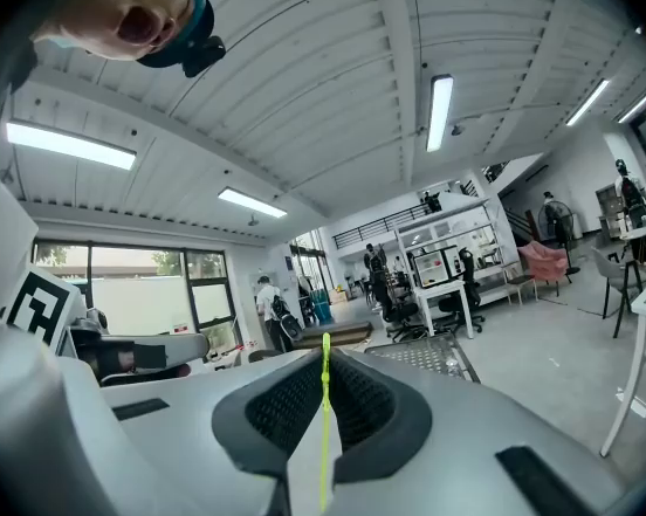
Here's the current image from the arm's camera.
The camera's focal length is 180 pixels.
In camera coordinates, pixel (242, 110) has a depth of 1.28m.
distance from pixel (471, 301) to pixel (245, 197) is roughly 3.26m
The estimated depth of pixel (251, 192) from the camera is 2.56m.
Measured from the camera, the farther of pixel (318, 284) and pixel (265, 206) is pixel (318, 284).
